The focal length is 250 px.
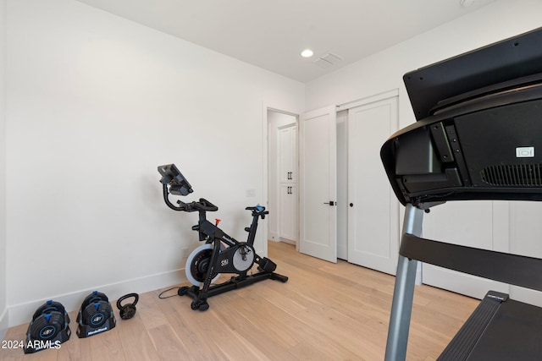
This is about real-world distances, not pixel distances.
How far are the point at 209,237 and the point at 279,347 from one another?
4.23ft

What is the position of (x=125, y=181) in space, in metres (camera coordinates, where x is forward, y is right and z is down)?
(2.72, -1.56, 0.01)

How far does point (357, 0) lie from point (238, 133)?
2048mm

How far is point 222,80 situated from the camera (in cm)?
346

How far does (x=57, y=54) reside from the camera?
2.37 meters

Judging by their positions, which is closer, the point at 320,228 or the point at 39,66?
the point at 39,66

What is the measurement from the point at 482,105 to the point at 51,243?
10.4 feet

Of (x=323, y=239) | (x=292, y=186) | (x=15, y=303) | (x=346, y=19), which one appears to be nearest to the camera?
(x=15, y=303)

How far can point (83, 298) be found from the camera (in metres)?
2.49

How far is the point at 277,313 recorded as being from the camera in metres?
2.38

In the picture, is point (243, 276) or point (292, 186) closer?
point (243, 276)

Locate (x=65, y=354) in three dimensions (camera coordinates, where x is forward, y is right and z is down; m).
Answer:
(1.84, -1.49, 1.27)

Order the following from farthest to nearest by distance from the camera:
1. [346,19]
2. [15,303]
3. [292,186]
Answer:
[292,186]
[346,19]
[15,303]

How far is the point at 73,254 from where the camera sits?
2.44 metres

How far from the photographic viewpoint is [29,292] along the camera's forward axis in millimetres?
2250

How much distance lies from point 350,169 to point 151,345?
312 centimetres

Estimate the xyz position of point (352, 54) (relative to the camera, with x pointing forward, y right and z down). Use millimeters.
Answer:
(3457, 1116, -1723)

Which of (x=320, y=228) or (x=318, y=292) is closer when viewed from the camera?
(x=318, y=292)

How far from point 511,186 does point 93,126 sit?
3.11m

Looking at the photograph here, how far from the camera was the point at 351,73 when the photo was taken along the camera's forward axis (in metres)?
3.73

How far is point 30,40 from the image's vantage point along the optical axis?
2260 millimetres

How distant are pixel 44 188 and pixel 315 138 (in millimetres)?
3424

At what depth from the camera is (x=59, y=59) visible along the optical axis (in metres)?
2.38
